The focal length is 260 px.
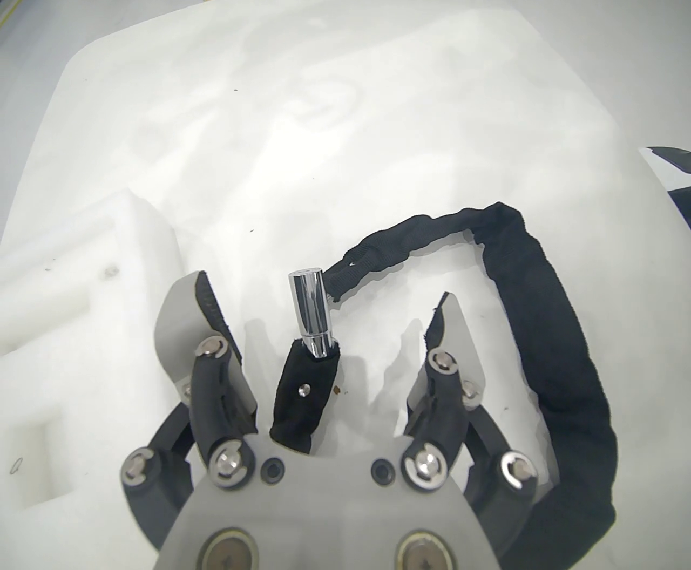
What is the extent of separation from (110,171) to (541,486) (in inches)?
16.37

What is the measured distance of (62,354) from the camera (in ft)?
0.492

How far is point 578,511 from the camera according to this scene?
110 mm

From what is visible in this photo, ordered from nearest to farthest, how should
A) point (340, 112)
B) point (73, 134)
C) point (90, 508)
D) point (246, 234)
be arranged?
1. point (90, 508)
2. point (246, 234)
3. point (340, 112)
4. point (73, 134)

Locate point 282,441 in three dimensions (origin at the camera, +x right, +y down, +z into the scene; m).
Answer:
(-0.026, 0.081, 0.136)

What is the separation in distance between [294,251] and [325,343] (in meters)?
0.081

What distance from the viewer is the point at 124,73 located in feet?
0.974

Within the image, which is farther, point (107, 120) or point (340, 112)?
point (107, 120)

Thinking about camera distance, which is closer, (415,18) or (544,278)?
(544,278)

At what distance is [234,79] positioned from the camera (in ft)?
0.879

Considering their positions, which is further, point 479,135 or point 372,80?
point 372,80

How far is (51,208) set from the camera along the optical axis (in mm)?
234

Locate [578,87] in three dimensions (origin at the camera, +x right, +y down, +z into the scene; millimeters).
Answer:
(240, -195, 222)

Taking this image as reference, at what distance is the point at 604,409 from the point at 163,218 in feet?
1.011

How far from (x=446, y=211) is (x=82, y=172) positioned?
0.349 m

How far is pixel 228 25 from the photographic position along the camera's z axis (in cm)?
30.7

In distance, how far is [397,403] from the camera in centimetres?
15.3

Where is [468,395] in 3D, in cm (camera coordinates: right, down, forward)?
(4.3, 3.3, 8.0)

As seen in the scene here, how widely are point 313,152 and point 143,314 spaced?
18.2cm

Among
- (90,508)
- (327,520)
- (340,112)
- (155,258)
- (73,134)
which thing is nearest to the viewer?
(327,520)

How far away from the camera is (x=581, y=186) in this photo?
0.188 meters

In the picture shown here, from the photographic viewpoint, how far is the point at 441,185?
0.200m

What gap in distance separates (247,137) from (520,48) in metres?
0.299
